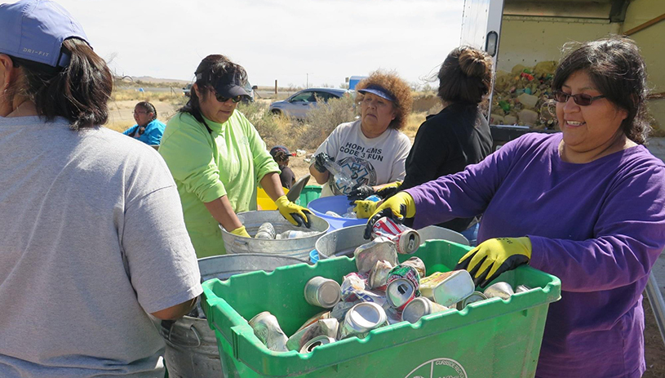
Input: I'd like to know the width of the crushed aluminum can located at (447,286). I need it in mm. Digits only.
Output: 67
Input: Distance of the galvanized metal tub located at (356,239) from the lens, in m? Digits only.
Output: 1.772
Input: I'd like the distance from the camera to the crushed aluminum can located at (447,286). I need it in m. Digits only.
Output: 1.269
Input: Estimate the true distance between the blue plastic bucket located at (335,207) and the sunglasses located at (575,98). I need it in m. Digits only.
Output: 1.156
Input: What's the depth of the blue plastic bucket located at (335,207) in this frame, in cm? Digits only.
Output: 248.9
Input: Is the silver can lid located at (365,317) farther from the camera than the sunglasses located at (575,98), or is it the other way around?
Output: sunglasses
